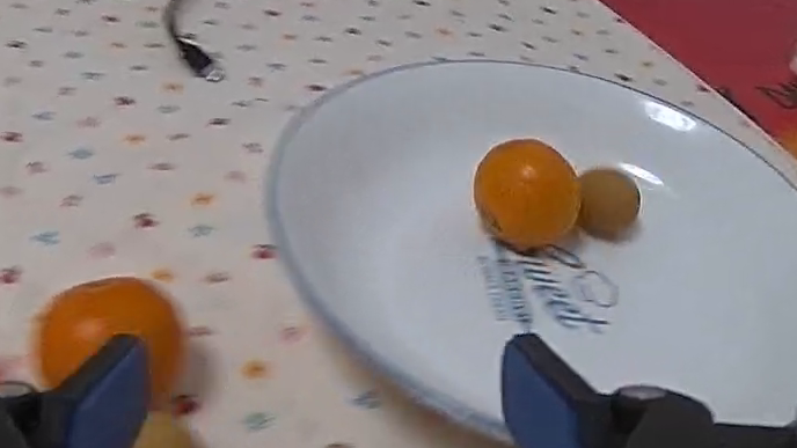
Would a 7.8 cm slot accommodate the small orange fruit at (x=527, y=196) widthwise?

yes

The small orange fruit at (x=527, y=196) is how far from the camera? Tell me briefly.

29 cm, roughly.

